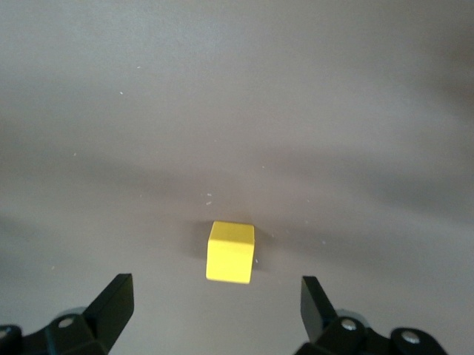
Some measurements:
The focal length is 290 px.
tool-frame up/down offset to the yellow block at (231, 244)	3 centimeters down
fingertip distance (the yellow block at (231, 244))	14 centimeters
